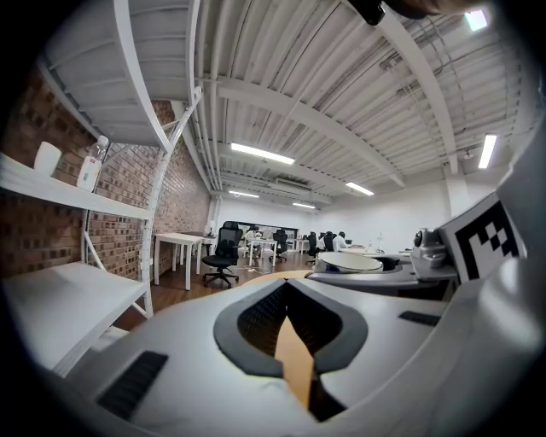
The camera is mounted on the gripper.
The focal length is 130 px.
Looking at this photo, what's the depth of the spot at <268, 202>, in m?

4.60

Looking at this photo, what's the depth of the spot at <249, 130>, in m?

2.12

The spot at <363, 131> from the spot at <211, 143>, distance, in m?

2.95

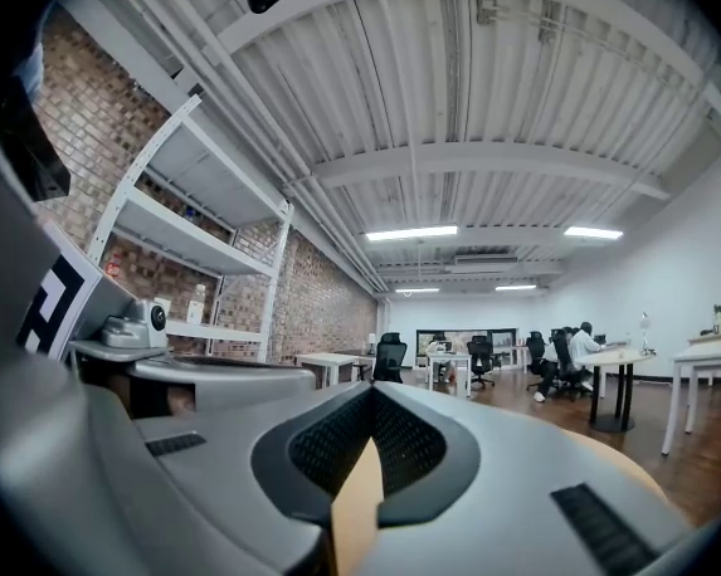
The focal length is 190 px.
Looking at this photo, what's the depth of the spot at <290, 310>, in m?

2.17

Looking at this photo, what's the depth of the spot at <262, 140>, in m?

1.22

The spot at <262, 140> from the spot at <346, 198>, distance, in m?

1.35

